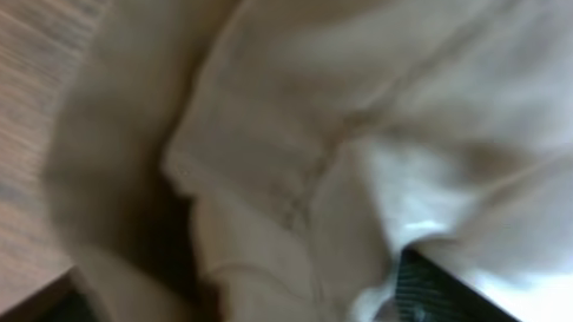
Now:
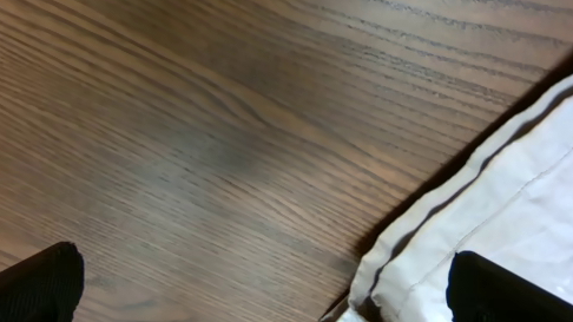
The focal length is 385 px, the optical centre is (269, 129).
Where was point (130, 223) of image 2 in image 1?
[35, 52]
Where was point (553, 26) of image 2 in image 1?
out of view
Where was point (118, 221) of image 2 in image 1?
out of view
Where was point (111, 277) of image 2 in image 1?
[23, 186]
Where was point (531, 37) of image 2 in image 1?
out of view
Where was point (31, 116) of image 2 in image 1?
out of view
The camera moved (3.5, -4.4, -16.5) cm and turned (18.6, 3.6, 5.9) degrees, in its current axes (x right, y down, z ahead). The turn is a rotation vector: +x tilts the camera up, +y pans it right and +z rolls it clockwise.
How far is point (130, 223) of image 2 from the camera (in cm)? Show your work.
Match in image 1: (35, 52)
Lens distortion: small
Without the rotation = (35, 52) rotated by (-18.6, -3.6, -5.9) degrees = (0, 204)
Shift in x = 0 - 130 = -130 px
Pixels from centre = 0 - 269 = -269 px
Depth = (focal length × move right - pixels from centre × move ahead) / shift = (385 × 3.5 - (-269) × (-16.5)) / (-130) = (1347.5 - 4438.5) / (-130) = -3091 / (-130) = 23.8 cm
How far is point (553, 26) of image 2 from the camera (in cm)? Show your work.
Match in image 1: out of view, so can't triangulate
Depth by eye ≈ 18.4 cm
